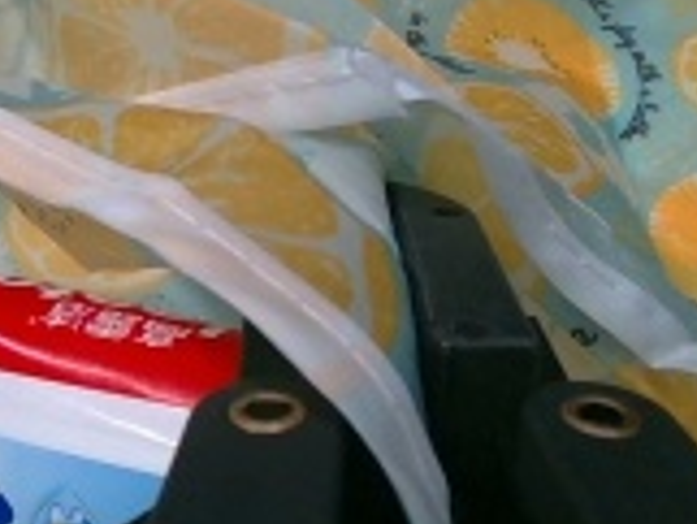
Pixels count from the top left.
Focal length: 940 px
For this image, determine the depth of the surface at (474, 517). 7.9 centimeters
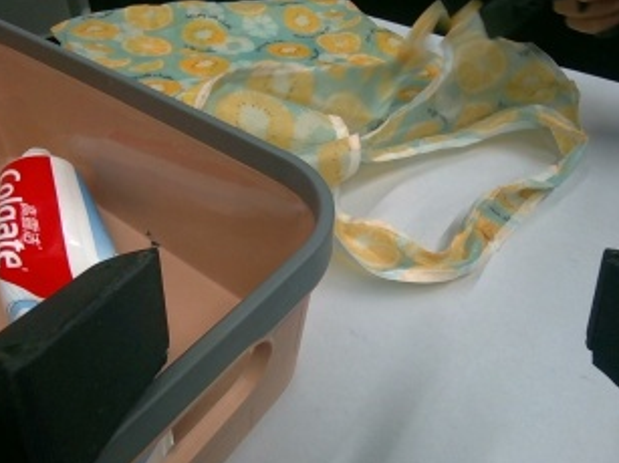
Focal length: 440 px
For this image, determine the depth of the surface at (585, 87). 44.8 centimeters
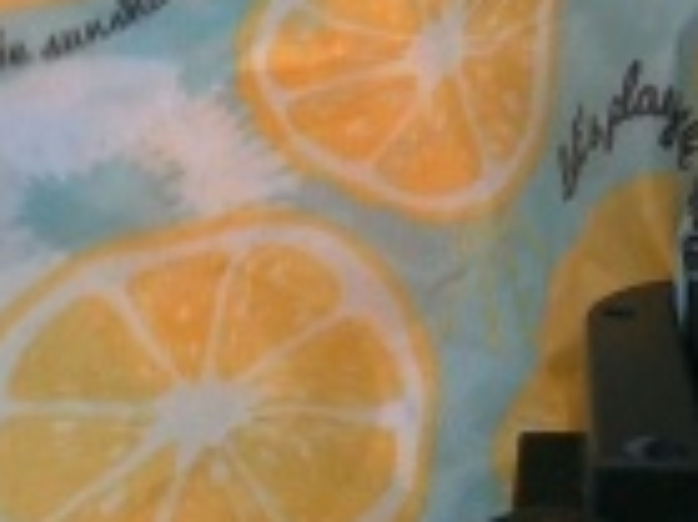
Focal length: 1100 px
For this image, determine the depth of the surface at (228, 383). 10.2 centimeters
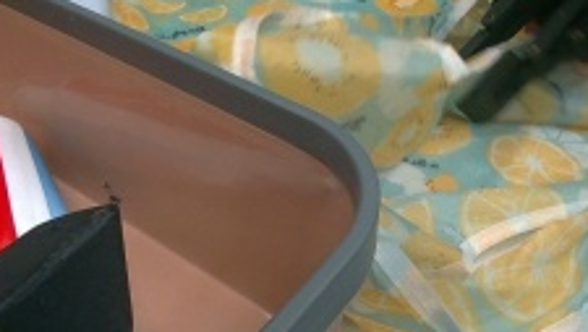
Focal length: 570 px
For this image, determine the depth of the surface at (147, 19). 38.3 centimeters
